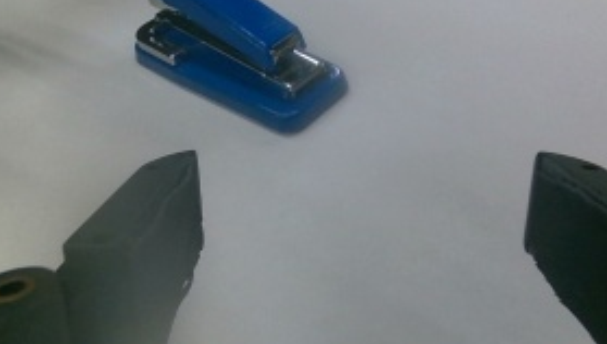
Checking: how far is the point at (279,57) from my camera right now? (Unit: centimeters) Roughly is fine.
Approximately 22 cm.

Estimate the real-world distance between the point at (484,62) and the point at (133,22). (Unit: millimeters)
I'd say 229 mm.

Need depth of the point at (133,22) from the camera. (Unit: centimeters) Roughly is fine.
Estimated at 32 cm.

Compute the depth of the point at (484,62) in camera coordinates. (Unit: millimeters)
About 248 mm.

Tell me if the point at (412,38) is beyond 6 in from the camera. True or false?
true

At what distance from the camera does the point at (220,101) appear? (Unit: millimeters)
It's roughly 246 mm from the lens.

